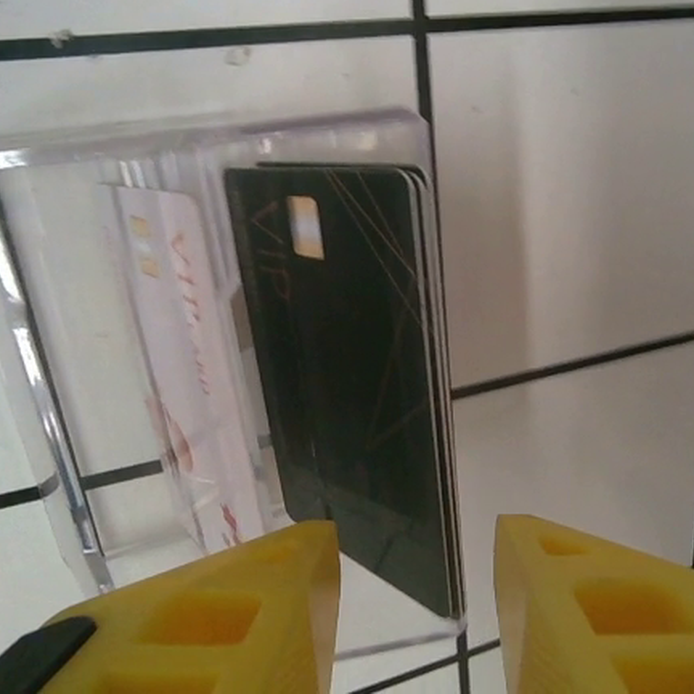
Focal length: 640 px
Prompt: Before grasping the black card at (347, 357), what lateral and vertical alignment move is needed?
Response: Roughly 1.2cm left and 1.3cm up.

Prompt: Tell me how much farther the gripper must advance to line up with the black card at (347, 357).
Response: About 3.4cm.

